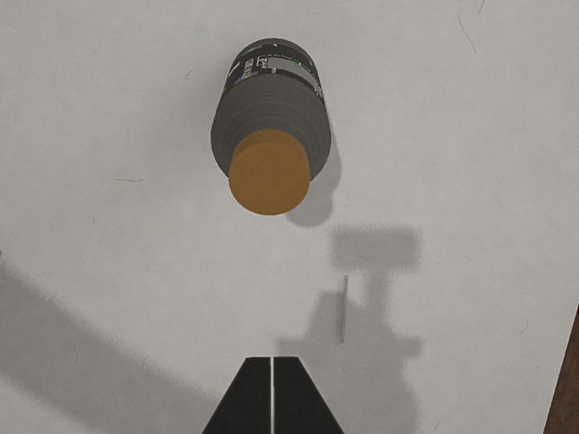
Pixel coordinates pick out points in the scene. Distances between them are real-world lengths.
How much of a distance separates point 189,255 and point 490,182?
0.204 m

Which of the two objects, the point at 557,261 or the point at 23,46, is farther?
the point at 557,261

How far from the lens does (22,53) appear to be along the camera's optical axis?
11.09 inches

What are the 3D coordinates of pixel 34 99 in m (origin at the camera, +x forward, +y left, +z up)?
(0.295, 0.147, 0.068)

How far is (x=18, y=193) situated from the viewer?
12.83 inches

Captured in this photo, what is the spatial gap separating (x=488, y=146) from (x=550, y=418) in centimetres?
187.4

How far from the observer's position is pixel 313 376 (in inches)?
16.33

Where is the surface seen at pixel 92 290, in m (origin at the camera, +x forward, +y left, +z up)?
(0.367, 0.140, -0.053)

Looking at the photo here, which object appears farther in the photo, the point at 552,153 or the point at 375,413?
the point at 375,413

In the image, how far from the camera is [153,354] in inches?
15.75

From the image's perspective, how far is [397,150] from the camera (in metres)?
0.314

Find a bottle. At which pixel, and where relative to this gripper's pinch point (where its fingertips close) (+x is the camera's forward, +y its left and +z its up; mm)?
[271,126], offset (65, 2, 72)

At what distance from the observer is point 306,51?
0.283 metres

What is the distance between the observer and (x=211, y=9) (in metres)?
0.271

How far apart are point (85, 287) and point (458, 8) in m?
0.299

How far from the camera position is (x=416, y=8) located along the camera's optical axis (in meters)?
0.272

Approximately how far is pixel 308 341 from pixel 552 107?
23.2 cm

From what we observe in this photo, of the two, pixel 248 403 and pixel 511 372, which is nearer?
pixel 248 403
